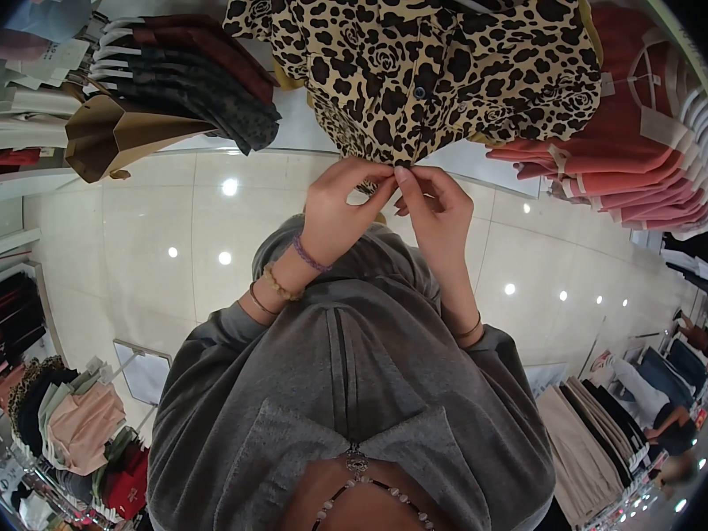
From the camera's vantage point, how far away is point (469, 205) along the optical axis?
0.776 ft

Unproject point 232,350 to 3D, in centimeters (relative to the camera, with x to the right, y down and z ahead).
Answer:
(-14.2, 10.0, 28.6)

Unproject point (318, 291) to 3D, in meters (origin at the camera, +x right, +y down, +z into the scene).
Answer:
(-0.043, 0.032, 0.333)

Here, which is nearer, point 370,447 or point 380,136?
point 370,447

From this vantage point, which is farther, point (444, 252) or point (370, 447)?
point (444, 252)

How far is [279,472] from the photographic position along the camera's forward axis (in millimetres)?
131

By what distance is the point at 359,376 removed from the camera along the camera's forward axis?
197 mm

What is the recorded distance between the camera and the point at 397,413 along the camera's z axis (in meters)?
0.180

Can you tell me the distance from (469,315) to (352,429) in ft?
0.669

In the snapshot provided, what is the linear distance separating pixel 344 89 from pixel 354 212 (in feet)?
0.459

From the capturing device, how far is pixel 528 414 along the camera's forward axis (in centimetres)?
20.8

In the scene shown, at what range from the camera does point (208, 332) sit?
306 mm

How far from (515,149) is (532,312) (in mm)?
2002

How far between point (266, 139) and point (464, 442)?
1.021m

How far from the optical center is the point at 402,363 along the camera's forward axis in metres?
0.214

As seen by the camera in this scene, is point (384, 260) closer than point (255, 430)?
No

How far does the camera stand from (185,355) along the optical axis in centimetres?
26.7

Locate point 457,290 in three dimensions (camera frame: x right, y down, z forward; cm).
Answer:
(11.4, 2.6, 28.3)

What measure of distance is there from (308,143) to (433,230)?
1.145 m

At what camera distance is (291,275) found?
28.9 cm

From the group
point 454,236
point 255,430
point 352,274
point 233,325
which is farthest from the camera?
point 352,274

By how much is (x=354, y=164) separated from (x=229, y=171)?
1344 millimetres

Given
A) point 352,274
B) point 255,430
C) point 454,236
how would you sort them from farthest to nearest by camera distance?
point 352,274 > point 454,236 > point 255,430
